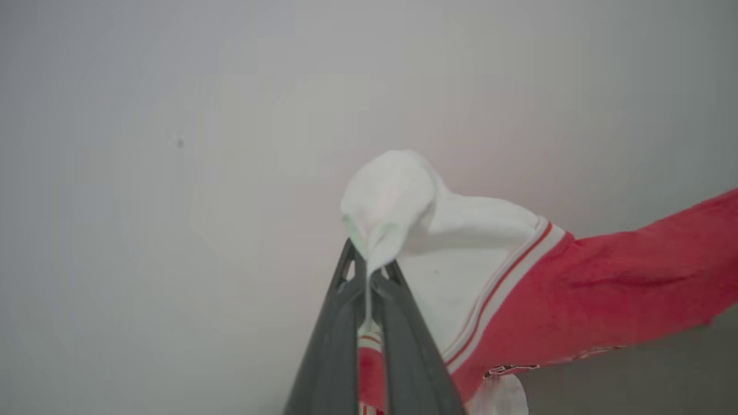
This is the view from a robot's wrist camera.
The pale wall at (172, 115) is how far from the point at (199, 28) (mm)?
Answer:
81 mm
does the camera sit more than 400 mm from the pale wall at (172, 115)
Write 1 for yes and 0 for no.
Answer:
0
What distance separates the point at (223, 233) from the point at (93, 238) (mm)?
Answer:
126 mm
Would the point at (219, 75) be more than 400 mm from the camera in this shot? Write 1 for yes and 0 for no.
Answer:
0
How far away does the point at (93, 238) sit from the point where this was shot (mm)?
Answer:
263 mm
